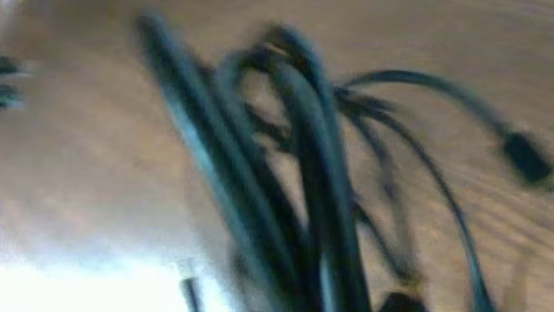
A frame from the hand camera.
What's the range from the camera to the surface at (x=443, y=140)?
0.397 meters
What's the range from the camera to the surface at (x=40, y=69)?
0.778 meters
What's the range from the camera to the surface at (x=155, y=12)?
0.679 meters
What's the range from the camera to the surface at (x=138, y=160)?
0.592 meters
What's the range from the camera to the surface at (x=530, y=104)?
0.366 meters
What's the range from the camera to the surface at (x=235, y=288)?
0.458 meters
